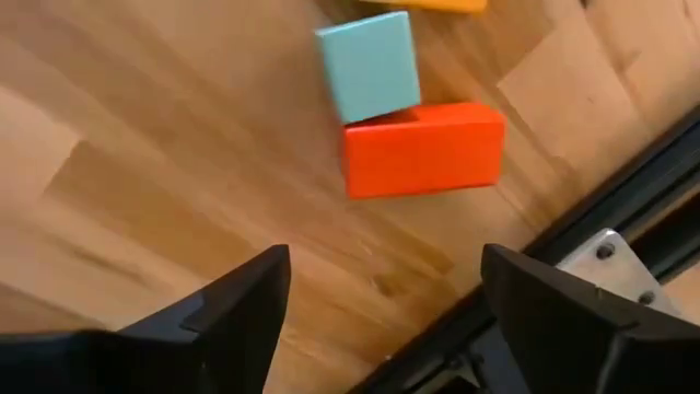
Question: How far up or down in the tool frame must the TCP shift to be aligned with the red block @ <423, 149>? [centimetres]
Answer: Up: 2.5 cm.

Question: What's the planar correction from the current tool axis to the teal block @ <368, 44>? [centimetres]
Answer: Left: 0.7 cm and up: 6.2 cm.

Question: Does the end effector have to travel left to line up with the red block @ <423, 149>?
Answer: No.

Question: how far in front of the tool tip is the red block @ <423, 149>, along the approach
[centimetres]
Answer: About 3.8 cm.

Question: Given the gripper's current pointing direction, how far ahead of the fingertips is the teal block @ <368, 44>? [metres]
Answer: About 0.031 m.

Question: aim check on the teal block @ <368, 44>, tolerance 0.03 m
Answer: No.

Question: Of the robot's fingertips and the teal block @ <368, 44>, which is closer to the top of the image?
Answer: The teal block @ <368, 44>.

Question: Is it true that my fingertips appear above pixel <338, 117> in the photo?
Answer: No.

